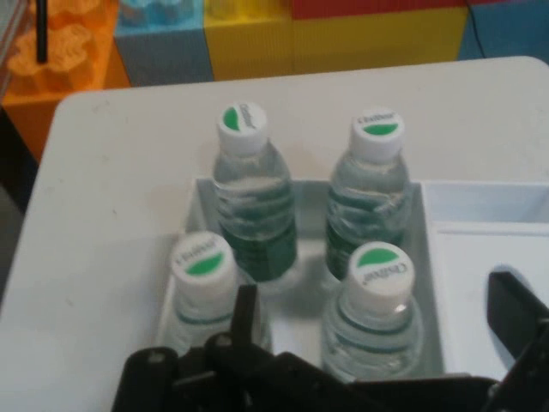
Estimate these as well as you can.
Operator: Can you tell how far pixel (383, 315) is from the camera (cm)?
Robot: 27.5 centimetres from the camera.
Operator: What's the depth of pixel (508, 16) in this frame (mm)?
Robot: Somewhere near 887 millimetres.
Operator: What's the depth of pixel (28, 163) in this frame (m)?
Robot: I'd estimate 0.988 metres.
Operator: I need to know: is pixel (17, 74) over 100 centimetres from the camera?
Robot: no
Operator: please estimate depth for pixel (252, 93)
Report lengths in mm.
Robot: 625 millimetres, roughly.
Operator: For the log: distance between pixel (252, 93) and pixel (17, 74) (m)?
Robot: I'd say 0.392 metres.
